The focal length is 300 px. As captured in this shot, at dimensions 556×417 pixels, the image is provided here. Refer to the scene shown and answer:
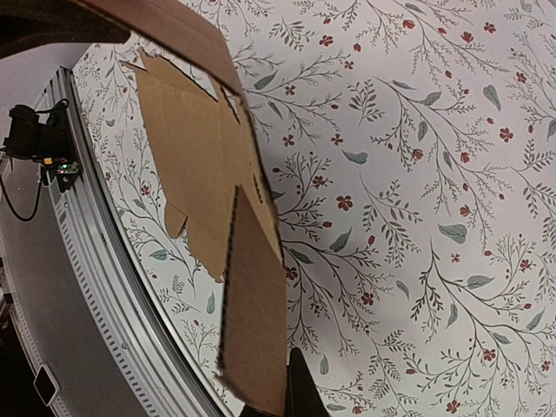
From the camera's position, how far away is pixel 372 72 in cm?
30.2

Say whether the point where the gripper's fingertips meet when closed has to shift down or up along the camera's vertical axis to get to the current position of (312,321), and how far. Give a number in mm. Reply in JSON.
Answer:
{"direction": "down", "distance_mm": 74}

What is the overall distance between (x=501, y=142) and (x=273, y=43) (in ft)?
0.980

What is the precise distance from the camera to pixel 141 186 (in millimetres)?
394

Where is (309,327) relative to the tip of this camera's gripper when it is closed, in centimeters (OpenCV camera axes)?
(3.2, 8.2, 21.7)

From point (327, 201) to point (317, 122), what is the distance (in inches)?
3.49

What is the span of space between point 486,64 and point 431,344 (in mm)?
322

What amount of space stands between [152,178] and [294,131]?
0.682ft

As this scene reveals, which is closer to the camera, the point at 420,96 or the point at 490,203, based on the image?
the point at 490,203

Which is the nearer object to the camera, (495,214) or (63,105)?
(495,214)

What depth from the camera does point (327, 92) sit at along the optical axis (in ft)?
1.039

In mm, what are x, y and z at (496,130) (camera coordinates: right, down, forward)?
(236, -83, 255)

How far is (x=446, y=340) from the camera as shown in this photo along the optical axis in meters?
0.263

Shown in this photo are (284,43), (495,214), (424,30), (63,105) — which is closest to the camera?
(495,214)

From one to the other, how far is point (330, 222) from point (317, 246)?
0.029 meters

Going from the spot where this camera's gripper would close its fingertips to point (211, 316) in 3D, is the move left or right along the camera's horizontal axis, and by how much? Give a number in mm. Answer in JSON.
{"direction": "left", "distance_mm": 86}

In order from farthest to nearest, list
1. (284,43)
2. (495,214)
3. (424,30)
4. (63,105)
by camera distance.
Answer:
(63,105), (284,43), (424,30), (495,214)

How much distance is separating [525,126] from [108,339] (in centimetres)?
66.5

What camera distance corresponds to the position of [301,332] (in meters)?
0.312

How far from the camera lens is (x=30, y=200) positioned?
510mm

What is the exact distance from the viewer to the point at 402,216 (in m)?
0.286

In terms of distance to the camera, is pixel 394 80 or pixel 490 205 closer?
pixel 490 205

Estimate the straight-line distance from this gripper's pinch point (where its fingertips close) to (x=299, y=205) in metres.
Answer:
0.235

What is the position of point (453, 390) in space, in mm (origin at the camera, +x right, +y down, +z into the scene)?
(198, 210, 253)

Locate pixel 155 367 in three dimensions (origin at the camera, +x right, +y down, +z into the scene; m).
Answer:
(-0.186, 0.241, 0.375)

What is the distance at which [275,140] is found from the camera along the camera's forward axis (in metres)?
0.333

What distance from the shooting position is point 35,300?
1.636ft
